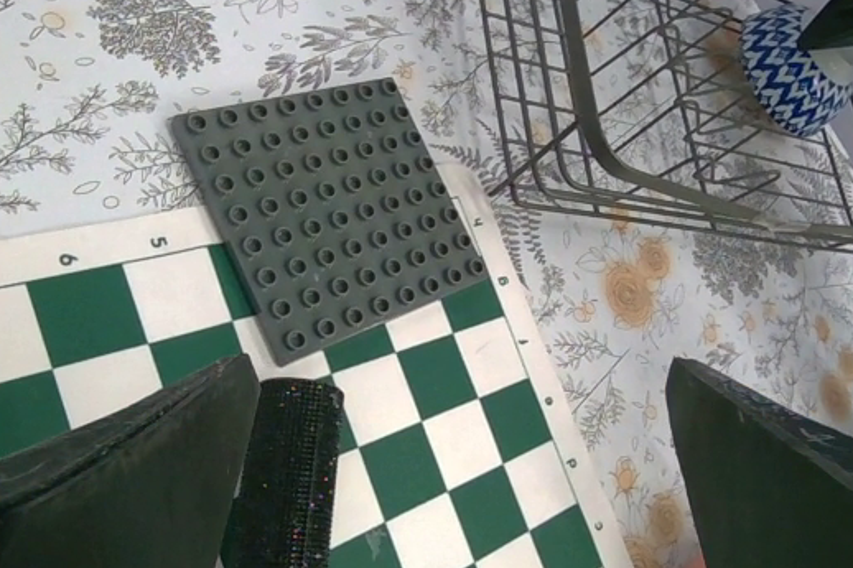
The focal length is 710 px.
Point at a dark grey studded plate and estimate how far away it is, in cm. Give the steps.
Position in the image: (325, 195)
Endpoints: (281, 97), (383, 320)
Span in pixels = √((383 - 281)² + (320 - 97)²) = 245 px
Actual span ≈ 12.6 cm
Distance = focal length · actual span / span in pixels = 710 · 12.6 / 245 = 36.5 cm
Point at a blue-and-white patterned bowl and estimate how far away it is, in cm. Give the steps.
Position in the image: (804, 81)
Endpoints: (748, 18), (840, 110)
Span in pixels = √((840 - 748)² + (110 - 18)²) = 130 px
Actual span ≈ 10.8 cm
Distance = focal length · actual span / span in pixels = 710 · 10.8 / 130 = 59.0 cm
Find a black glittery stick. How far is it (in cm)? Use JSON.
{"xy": [280, 516], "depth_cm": 27.3}
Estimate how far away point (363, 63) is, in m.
0.409
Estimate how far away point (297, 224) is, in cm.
34.5
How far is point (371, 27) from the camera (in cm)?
42.0
